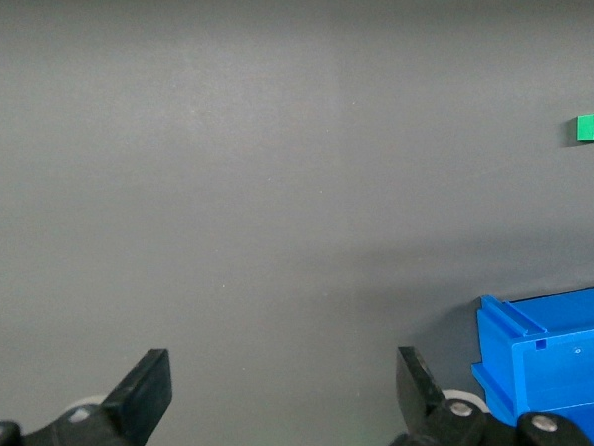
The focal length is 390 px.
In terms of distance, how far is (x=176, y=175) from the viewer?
582 millimetres

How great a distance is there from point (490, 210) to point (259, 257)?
361mm

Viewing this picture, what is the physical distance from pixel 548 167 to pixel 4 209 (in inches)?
32.52

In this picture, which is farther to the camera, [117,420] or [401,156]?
[401,156]

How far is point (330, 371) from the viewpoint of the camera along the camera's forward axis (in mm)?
623

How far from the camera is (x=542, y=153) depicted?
0.56 meters

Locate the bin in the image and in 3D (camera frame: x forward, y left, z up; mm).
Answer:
(545, 373), at (617, -411, -249)

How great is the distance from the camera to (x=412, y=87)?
0.55 metres

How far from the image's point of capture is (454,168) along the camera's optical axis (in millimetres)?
569

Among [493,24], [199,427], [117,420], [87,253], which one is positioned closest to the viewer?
[117,420]

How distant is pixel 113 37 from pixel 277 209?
13.17 inches

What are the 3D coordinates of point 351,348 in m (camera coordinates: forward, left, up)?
(0.616, -0.088, -0.202)

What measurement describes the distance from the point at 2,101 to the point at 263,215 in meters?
0.41

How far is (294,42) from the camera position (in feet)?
1.80

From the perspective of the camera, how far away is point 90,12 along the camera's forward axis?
546 mm

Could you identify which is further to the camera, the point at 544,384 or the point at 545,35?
the point at 544,384

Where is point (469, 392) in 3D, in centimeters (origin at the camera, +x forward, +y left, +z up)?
(62.3, -28.6, -28.0)

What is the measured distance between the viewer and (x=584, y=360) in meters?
0.61
